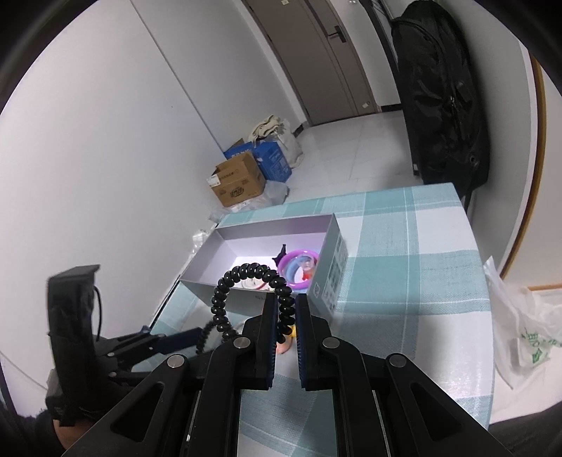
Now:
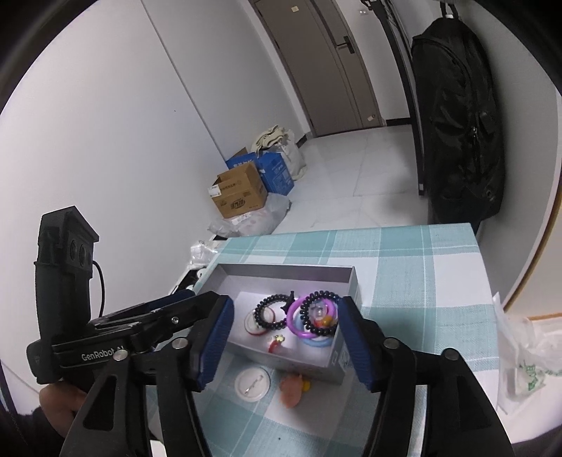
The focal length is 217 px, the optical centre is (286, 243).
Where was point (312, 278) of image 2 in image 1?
[298, 231]
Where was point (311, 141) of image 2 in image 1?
[307, 130]
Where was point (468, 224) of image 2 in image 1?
[450, 183]
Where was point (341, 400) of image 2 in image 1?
hidden
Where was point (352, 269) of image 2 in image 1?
[332, 216]
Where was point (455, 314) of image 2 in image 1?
[439, 260]
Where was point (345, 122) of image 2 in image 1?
[340, 111]
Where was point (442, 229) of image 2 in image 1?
[424, 189]
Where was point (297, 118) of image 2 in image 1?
[293, 109]
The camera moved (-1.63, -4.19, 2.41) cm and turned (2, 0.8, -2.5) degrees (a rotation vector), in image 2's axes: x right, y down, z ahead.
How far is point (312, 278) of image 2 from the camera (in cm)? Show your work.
Match in image 1: (298, 231)
Lens distortion: small
With the camera's turn undone = (298, 231) rotated by (-2, -0.8, 2.5) degrees = (295, 239)
Disparity in y = 239 - 278 = -39 px
Pixels from centre = 239 - 243 = -4 px
Depth = (focal length * move down - pixels from centre * move ahead) / disparity = (217 * (-4.19) - (-4) * 2.41) / (-39) = (-909.23 - (-9.64)) / (-39) = -899.59 / (-39) = 23.1 cm
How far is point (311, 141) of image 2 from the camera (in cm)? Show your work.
Match in image 1: (307, 130)
Lens distortion: too large to triangulate
Depth ~ 231.3 cm
